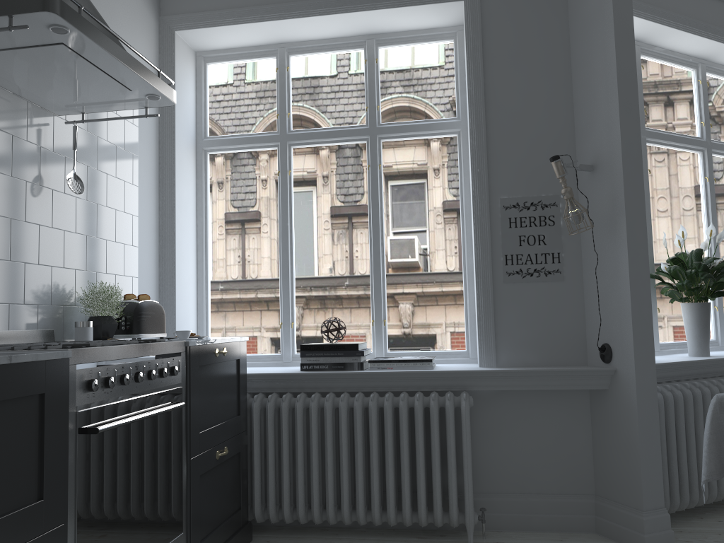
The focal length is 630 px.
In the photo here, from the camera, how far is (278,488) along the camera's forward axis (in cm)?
330

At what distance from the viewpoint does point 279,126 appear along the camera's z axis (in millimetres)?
3945

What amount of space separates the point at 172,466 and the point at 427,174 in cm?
225

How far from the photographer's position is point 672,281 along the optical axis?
3.90 metres

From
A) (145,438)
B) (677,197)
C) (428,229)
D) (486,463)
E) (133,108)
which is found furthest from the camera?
(677,197)

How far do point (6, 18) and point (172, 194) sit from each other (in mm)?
1826

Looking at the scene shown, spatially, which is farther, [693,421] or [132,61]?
[693,421]

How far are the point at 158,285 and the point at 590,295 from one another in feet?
7.83

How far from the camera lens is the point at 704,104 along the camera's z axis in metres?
4.38

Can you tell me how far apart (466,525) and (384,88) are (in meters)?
2.55

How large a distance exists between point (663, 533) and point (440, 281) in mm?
1705

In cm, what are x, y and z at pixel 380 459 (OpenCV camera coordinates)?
(10, 99, 330)

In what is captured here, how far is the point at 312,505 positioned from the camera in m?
3.17

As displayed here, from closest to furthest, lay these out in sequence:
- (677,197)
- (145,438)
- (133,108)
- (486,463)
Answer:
(145,438) → (133,108) → (486,463) → (677,197)

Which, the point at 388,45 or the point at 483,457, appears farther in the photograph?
the point at 388,45

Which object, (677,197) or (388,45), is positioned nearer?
(388,45)

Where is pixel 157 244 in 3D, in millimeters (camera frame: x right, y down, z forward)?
(-1187, -158, 3636)

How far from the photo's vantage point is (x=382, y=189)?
3835mm

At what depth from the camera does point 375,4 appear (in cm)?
358

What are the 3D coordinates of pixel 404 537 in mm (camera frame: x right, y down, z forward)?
(216, 1346, 3170)

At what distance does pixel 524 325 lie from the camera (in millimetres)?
3312

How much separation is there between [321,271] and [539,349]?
138 centimetres

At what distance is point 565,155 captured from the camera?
334 cm
